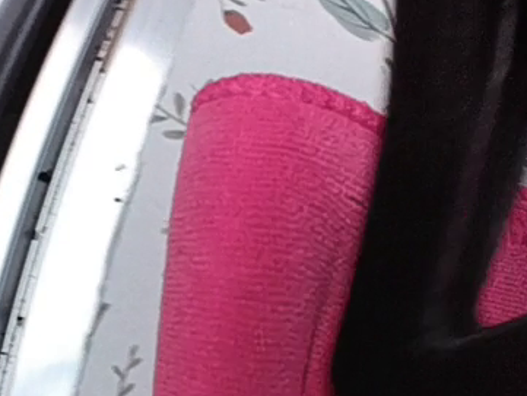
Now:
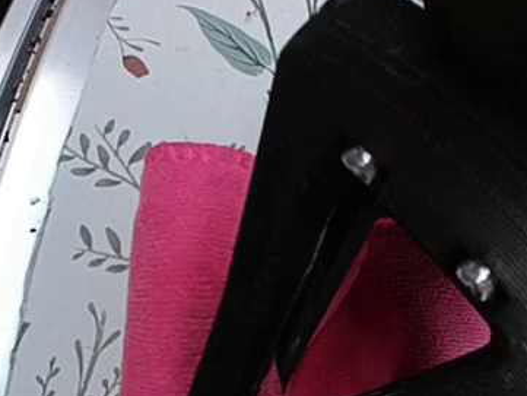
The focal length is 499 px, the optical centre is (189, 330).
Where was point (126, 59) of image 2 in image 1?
[227, 14]
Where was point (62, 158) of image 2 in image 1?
[153, 119]
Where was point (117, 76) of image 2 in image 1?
[217, 32]
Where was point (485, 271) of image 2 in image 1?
moved
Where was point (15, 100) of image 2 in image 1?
[99, 58]
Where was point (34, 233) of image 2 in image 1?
[119, 202]
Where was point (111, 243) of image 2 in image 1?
hidden
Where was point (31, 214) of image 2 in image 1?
[115, 181]
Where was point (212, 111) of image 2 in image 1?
[323, 77]
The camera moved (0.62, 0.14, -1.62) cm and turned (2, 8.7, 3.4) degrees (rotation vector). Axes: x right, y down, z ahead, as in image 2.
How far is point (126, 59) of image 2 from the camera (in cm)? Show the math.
In image 1: (227, 14)
Lens distortion: too large to triangulate
Depth: about 12.8 cm
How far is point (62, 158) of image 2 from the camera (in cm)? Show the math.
In image 1: (153, 119)
Lens distortion: too large to triangulate
Depth: about 12.3 cm
